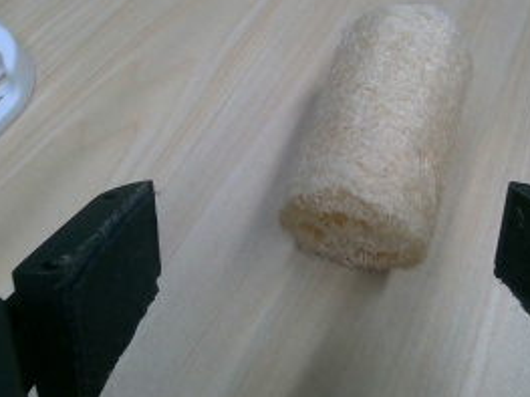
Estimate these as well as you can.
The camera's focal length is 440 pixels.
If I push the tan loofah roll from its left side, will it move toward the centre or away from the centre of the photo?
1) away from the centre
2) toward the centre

1) away from the centre

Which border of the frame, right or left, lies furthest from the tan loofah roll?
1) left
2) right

1) left

